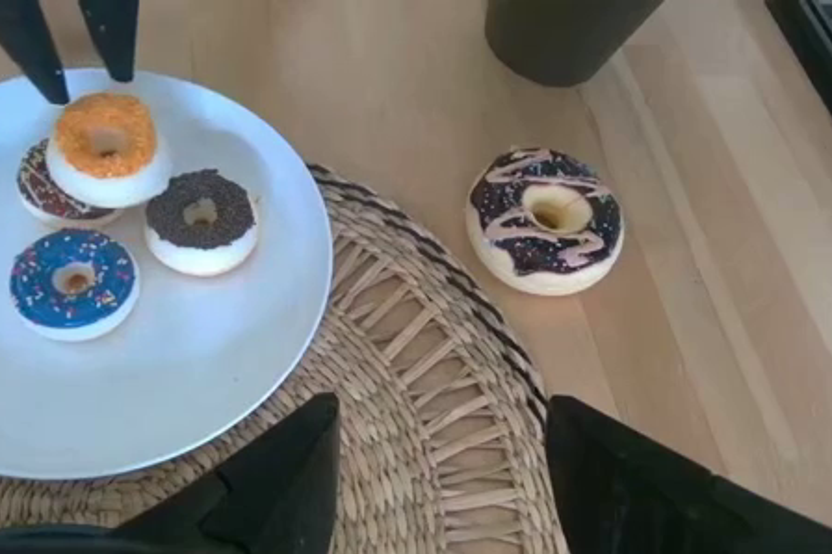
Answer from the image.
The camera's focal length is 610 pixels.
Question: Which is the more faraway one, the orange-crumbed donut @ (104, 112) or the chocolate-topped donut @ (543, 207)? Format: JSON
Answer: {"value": "chocolate-topped donut"}

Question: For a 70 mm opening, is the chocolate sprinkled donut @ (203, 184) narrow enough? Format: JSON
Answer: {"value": true}

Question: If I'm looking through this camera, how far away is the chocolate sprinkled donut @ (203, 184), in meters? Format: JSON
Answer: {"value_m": 0.272}

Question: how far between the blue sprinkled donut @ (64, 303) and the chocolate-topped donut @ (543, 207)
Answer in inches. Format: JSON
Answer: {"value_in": 8.8}

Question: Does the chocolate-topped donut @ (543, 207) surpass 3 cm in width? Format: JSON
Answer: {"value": true}

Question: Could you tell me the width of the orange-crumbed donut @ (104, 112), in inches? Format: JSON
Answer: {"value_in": 1.5}

